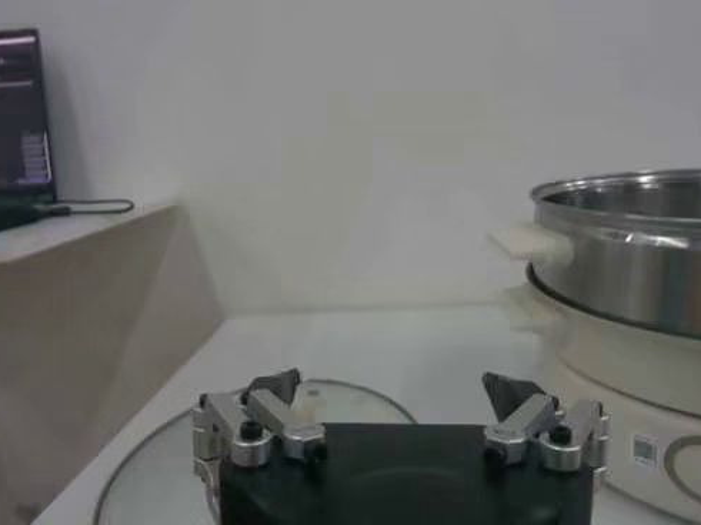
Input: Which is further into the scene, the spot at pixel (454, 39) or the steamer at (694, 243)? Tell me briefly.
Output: The spot at pixel (454, 39) lies farther out.
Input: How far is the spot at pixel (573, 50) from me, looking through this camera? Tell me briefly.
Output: Depth: 645 millimetres.
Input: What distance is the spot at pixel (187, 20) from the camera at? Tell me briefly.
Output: The depth is 715 millimetres.
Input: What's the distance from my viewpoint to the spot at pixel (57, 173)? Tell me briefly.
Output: Maybe 796 millimetres.
